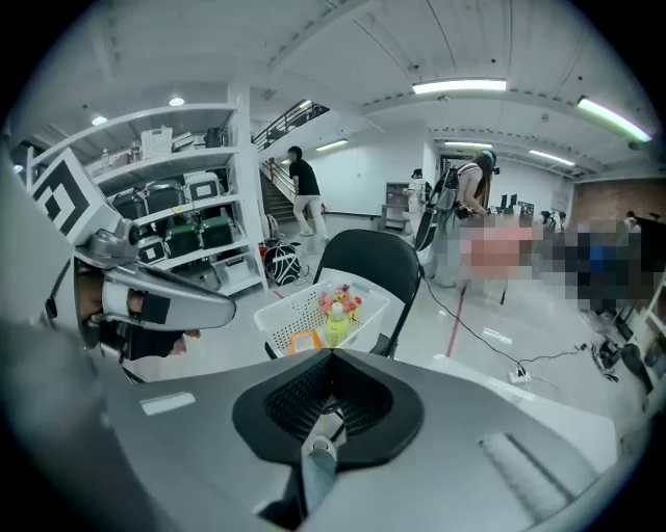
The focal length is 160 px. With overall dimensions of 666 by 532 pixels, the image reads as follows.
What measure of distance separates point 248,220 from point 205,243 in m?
0.643

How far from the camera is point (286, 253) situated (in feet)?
5.607

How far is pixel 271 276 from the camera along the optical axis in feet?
5.600

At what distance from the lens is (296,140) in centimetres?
403.6

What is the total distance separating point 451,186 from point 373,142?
3.614 meters

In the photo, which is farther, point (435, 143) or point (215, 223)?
point (435, 143)

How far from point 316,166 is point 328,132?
147.2 centimetres

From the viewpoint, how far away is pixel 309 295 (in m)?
0.558

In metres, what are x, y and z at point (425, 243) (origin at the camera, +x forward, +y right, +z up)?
(1.391, 0.894, 0.279)

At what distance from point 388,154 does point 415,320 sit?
13.651ft

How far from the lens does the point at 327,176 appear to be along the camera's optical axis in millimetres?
4872

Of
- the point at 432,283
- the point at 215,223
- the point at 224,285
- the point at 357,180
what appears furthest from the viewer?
the point at 357,180

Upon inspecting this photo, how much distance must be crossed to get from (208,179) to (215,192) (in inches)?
5.29

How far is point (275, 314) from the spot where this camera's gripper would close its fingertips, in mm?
420

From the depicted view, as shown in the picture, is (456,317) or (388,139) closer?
(456,317)

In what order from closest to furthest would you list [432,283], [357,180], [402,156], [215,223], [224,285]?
[215,223] → [224,285] → [432,283] → [402,156] → [357,180]

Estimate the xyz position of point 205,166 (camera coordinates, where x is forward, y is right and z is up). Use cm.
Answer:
(119.1, -133.2, 110.5)

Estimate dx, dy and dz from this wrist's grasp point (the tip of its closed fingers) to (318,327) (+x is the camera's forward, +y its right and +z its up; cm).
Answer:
(52.4, -5.1, -17.8)

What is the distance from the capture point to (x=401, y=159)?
10.666 feet

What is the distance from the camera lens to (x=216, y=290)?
1.348m

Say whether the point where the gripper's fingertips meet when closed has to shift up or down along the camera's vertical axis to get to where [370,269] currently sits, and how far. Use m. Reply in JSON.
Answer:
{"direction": "up", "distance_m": 0.062}

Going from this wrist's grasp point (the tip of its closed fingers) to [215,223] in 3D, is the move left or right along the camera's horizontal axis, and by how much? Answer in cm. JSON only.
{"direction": "left", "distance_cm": 96.5}

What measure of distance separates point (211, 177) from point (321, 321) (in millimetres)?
1467

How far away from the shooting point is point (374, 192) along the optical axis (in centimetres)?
407.0

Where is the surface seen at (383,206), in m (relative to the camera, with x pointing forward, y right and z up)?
(3.782, 1.301, 1.707)

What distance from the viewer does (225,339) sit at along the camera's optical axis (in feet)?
3.568
